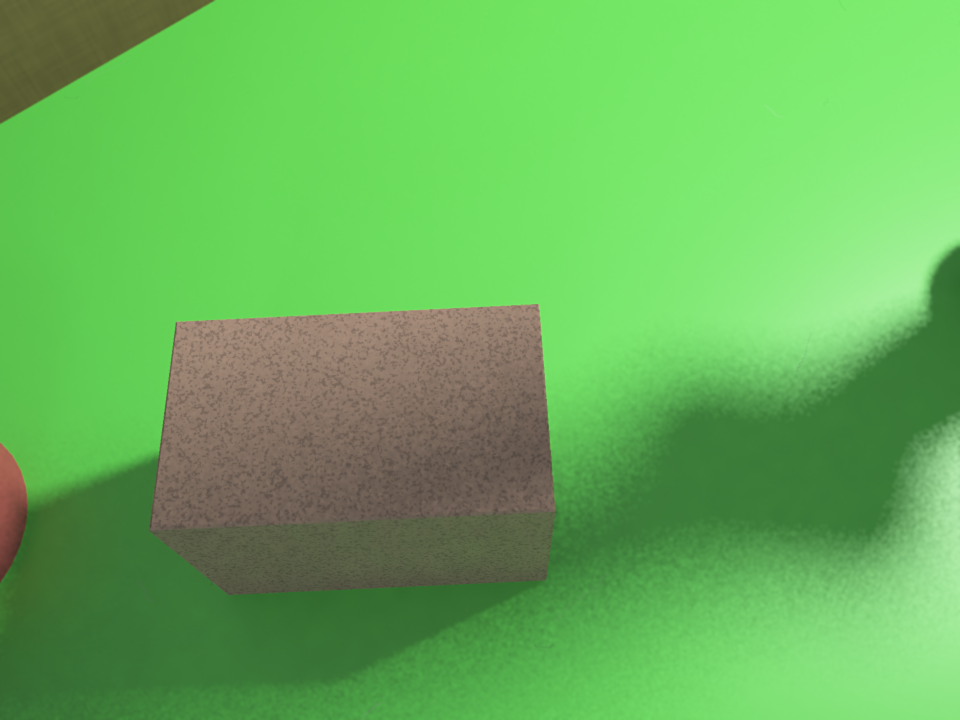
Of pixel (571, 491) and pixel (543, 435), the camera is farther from pixel (571, 491).
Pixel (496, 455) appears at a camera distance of 27.2 cm.
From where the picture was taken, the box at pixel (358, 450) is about 27.4 cm away.
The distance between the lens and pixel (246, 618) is 33.6 cm.
